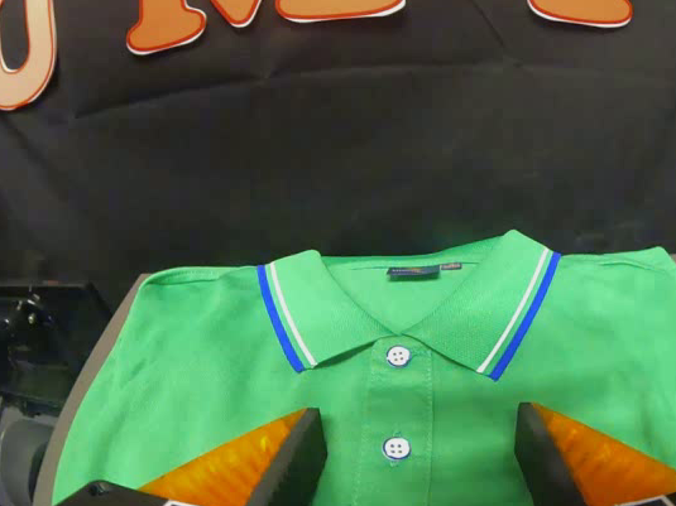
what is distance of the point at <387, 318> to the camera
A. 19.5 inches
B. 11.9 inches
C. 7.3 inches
C

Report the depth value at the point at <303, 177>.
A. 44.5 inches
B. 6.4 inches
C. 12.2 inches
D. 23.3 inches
D

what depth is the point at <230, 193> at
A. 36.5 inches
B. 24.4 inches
B

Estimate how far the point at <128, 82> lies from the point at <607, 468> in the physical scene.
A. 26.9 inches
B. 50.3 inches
A

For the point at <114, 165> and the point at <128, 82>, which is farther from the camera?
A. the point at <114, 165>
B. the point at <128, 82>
A

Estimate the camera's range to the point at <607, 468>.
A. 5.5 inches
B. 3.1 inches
B

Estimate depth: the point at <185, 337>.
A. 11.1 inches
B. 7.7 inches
B

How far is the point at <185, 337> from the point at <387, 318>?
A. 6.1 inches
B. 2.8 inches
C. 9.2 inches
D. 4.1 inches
D

